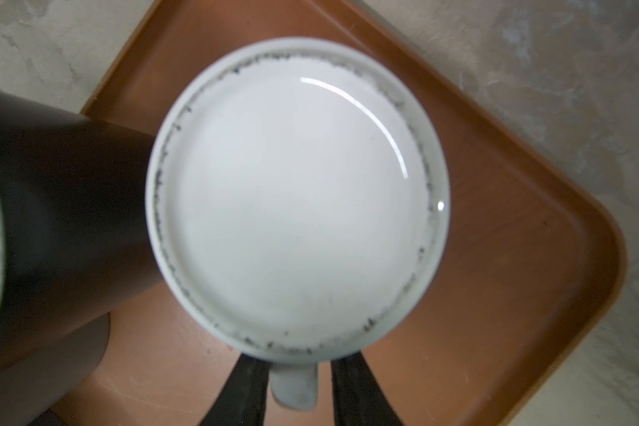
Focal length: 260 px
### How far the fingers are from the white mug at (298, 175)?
About 61 mm

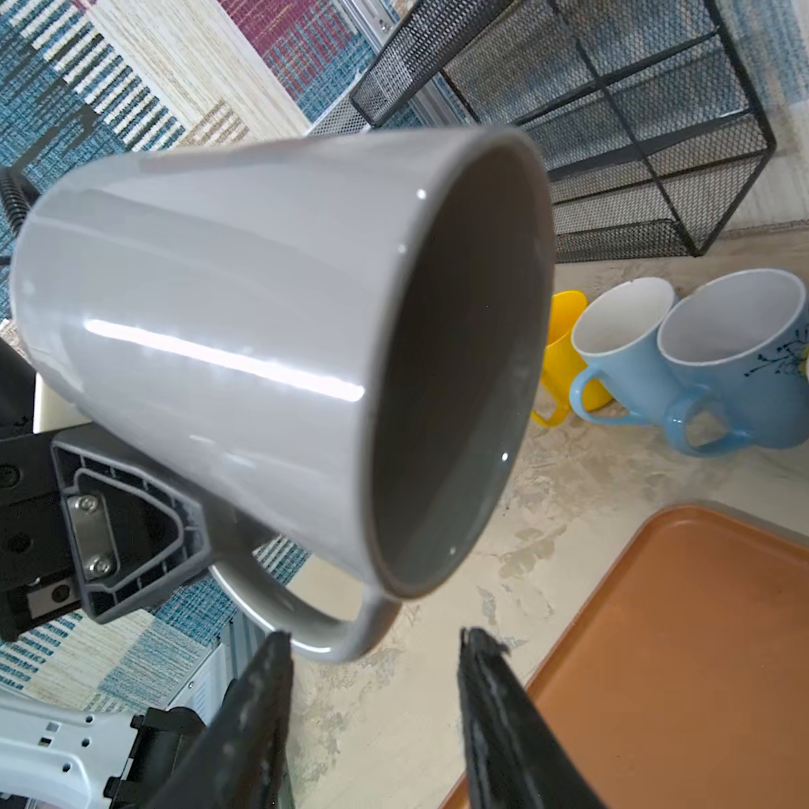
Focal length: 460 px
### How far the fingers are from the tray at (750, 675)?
About 290 mm

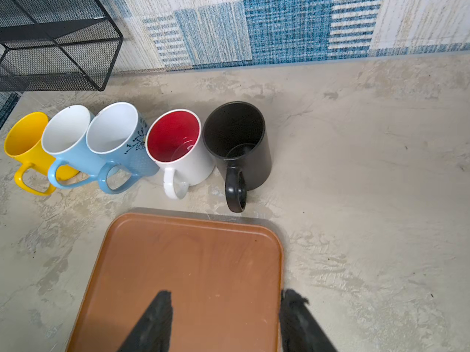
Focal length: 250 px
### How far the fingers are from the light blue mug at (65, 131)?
About 418 mm

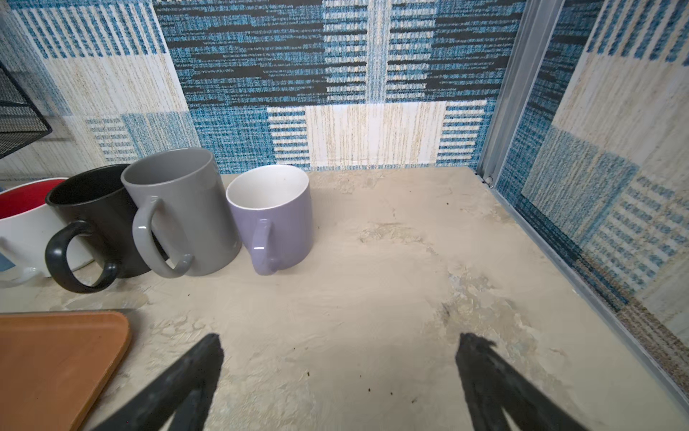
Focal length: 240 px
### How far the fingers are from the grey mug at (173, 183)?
About 203 mm

